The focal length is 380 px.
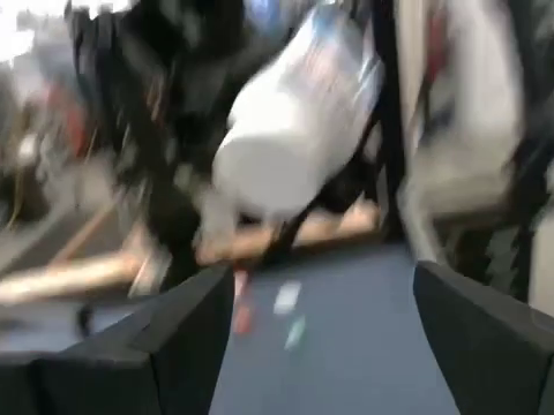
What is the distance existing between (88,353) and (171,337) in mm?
13

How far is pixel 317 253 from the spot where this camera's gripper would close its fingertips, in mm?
520

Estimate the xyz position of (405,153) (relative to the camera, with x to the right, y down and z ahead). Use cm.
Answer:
(19.5, -8.1, 55.7)

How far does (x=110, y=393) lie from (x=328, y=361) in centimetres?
40.7

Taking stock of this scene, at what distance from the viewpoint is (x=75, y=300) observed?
628 mm

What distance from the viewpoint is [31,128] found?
4.07m

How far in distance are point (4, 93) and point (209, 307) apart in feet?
15.99

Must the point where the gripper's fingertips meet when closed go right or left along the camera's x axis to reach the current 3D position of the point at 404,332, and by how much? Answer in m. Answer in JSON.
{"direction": "right", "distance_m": 0.137}

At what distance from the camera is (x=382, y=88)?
0.52 metres

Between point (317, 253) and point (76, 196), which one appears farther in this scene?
point (76, 196)

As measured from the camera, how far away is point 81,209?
12.617ft

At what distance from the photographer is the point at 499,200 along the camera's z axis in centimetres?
64.7

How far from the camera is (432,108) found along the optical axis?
3731 mm

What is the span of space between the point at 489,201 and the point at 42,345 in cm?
75.9

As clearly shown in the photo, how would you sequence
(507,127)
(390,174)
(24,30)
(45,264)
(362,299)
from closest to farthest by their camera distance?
(362,299)
(390,174)
(45,264)
(507,127)
(24,30)

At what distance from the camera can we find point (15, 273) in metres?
2.72

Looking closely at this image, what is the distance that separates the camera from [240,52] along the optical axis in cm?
22.5

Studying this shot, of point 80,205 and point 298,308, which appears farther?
point 80,205

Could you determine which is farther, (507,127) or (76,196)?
(76,196)

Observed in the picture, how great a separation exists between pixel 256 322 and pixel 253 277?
4.52 inches

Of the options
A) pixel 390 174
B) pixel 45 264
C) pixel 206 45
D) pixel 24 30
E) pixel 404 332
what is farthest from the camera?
pixel 24 30

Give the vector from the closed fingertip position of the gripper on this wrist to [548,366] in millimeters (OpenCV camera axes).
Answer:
(28, 5, -53)

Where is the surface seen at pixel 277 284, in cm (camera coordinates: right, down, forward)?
(0.2, 12.1, 58.7)

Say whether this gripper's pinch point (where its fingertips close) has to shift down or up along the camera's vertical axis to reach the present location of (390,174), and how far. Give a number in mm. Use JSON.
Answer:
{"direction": "up", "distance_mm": 71}

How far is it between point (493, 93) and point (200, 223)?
12.130ft

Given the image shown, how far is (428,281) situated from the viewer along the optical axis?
9.5cm

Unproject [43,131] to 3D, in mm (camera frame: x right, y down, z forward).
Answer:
(-2527, -819, 4130)
